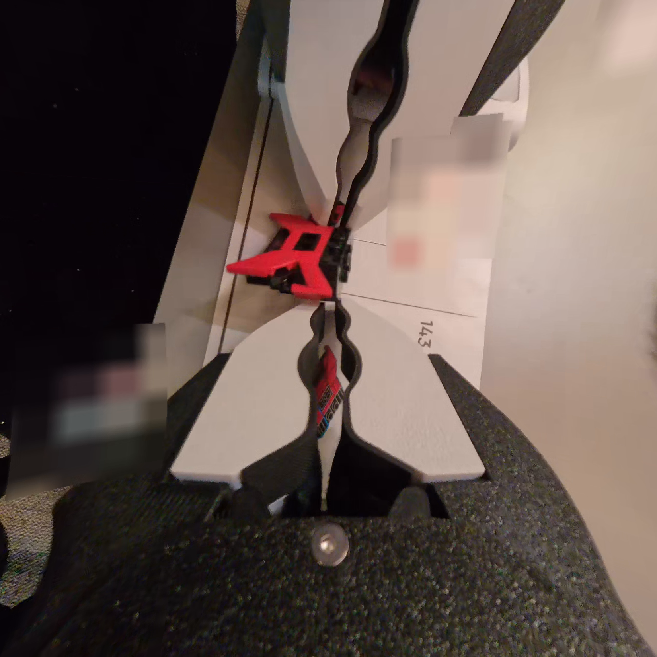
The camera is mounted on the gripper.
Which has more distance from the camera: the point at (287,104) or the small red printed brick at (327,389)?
The small red printed brick at (327,389).
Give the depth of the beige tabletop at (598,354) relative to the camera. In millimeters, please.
About 158 millimeters.
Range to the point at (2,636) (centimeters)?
About 11.7 centimeters.
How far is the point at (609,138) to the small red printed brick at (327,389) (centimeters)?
About 20.6 centimeters.
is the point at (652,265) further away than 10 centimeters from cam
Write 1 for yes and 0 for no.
1
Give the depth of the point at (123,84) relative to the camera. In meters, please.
About 0.152 meters.
